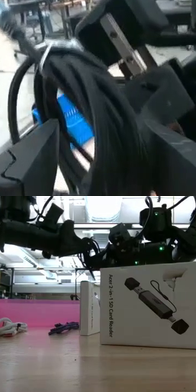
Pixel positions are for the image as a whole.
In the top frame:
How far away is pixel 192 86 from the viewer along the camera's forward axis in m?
0.161

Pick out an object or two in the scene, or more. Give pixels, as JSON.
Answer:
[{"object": "black coiled cable", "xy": [95, 123]}]

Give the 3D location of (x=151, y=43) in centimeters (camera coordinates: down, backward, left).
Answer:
(-3.5, -16.2, -3.4)

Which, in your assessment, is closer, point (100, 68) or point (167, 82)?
point (100, 68)

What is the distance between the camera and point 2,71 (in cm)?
380.2

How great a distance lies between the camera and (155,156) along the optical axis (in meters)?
0.095

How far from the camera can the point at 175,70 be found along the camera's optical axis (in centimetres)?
15.8

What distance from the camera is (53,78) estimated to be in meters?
0.105

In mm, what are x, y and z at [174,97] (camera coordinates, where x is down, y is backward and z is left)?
(-1, -141, -42)

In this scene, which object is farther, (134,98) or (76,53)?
(134,98)

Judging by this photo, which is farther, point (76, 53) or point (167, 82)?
point (167, 82)

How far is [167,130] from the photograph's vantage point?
3.77 inches

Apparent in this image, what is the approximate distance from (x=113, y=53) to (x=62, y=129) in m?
0.077

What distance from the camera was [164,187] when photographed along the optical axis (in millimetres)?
88

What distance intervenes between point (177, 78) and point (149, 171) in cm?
6.2

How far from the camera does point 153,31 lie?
0.147 m

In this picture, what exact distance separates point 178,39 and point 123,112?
3.78 inches

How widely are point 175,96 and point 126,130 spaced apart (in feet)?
0.181
